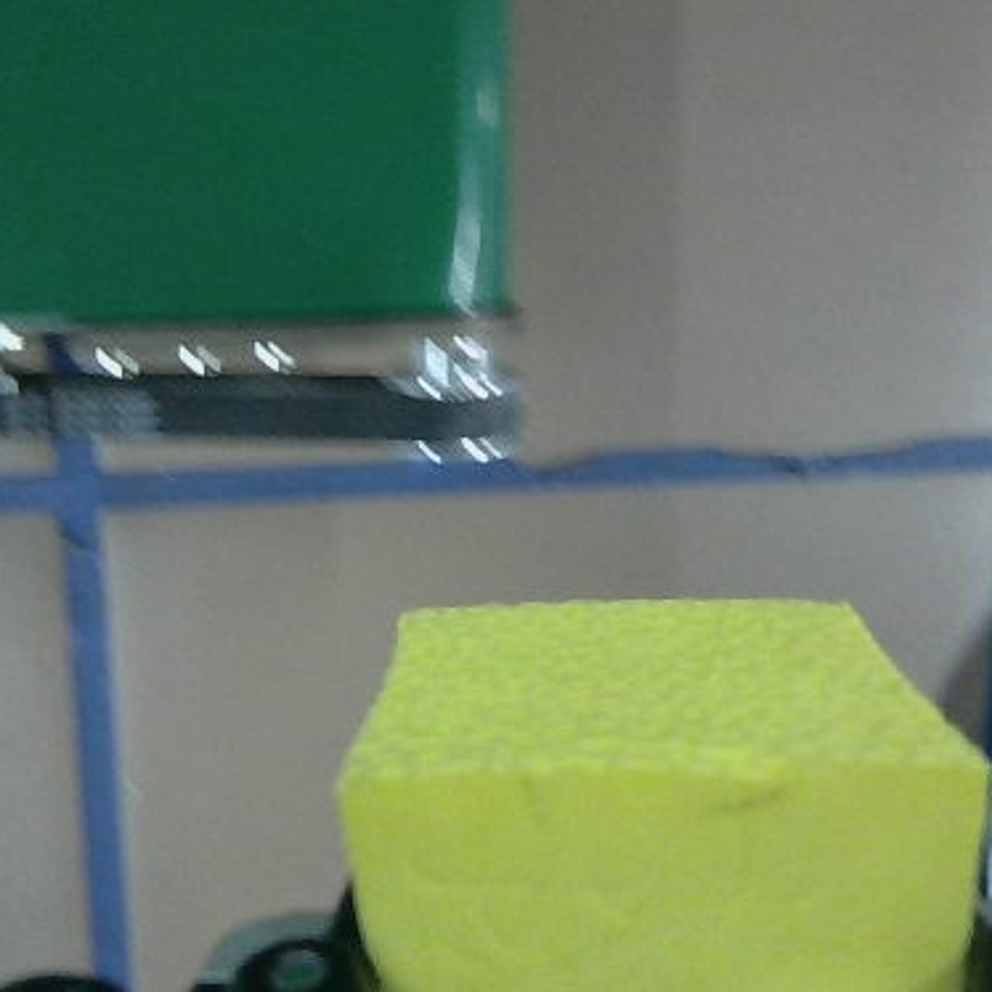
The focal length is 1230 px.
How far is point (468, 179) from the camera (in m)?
0.23
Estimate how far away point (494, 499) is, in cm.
30.9
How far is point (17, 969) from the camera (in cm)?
31.4
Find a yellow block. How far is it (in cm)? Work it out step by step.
Pixel: (632, 815)
Edges: (343, 815), (982, 815)
Size in pixels = 982 - 343 = 639 px
Real size ~ 6.1 cm
Depth = focal length * real size / size in pixels = 1230 * 6.1 / 639 = 11.7 cm
